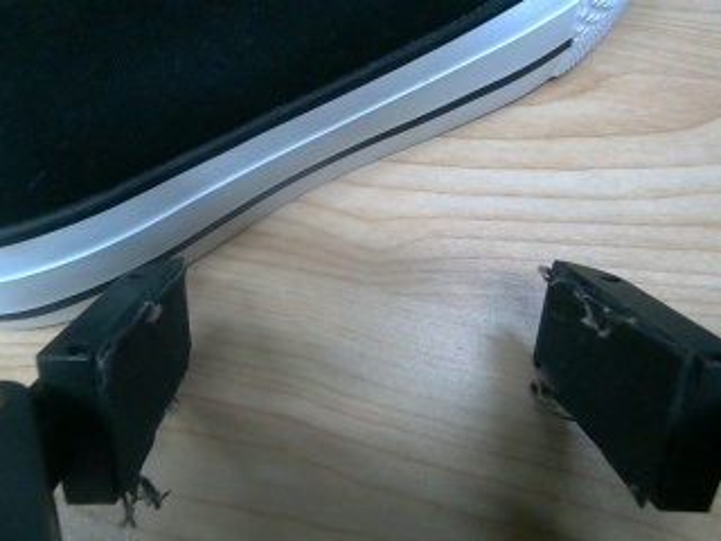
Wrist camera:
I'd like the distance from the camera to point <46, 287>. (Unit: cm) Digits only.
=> 8.7
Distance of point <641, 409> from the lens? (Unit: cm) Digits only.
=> 7.1
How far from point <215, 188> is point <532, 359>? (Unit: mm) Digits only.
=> 76
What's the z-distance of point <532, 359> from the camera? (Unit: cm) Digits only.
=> 10.9
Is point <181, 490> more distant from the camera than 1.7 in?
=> yes
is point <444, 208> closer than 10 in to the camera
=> yes
